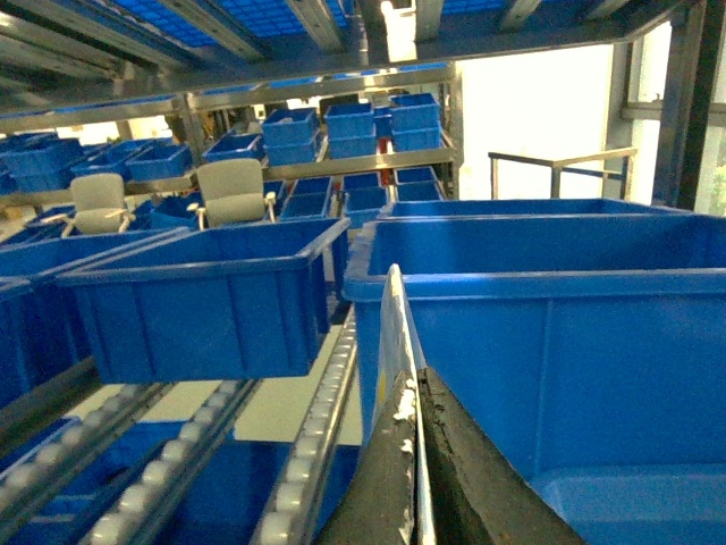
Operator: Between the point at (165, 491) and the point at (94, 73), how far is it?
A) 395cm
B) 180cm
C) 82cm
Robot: C
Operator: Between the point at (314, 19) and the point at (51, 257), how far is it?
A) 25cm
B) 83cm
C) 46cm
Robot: B
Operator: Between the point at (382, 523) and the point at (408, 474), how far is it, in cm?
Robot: 1cm
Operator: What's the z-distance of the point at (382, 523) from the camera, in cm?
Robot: 6cm
